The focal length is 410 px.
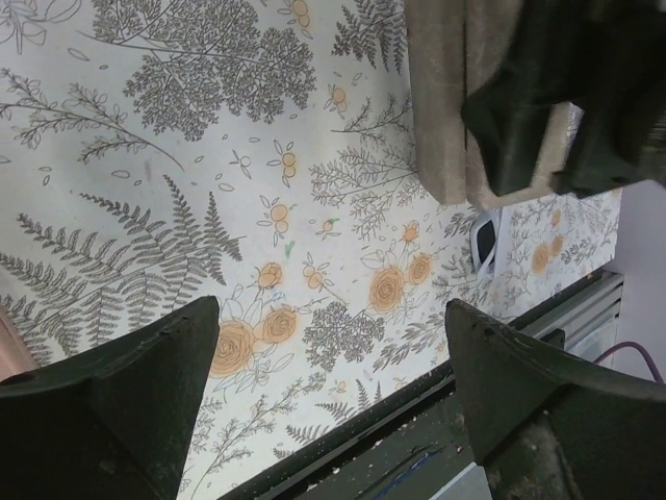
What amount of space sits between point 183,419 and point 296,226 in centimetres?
18.8

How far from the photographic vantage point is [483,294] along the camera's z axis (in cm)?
44.6

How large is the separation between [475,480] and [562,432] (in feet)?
1.736

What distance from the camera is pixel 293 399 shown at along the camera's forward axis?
1.047 feet

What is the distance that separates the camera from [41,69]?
0.190 m

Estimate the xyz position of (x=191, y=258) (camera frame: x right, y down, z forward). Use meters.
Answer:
(-0.088, 0.003, 0.250)

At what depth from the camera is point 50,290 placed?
8.26 inches

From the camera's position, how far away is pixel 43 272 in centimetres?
20.6

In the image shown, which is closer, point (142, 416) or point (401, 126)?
point (142, 416)

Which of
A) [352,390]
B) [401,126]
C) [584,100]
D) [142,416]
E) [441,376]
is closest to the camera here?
[142,416]

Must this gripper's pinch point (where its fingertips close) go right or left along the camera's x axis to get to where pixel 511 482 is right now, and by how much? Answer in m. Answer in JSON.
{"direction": "right", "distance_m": 0.042}

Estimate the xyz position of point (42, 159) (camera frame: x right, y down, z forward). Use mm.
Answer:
(-144, -46, 197)

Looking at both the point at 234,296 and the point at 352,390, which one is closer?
the point at 234,296

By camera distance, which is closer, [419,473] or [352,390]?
[352,390]

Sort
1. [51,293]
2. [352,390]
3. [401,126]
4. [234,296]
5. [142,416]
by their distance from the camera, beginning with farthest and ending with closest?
[352,390]
[401,126]
[234,296]
[51,293]
[142,416]

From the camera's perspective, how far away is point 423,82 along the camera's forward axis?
10.79 inches

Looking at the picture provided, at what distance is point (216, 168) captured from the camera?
9.78 inches

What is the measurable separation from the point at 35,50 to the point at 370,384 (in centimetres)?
32.9

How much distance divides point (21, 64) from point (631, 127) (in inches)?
10.45

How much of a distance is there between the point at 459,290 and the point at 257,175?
25.2 centimetres

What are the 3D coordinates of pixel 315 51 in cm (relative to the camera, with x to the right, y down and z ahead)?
(-1.3, -13.6, 27.2)

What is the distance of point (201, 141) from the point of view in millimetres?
240

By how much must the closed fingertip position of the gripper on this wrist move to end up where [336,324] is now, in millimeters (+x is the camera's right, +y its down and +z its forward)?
(4, 38, 180)

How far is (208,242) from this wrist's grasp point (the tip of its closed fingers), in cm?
13.3

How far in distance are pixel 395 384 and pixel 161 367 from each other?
321mm

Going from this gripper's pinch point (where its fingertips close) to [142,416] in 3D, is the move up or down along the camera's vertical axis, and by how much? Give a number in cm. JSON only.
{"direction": "down", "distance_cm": 1.7}

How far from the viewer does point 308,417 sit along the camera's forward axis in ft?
1.088
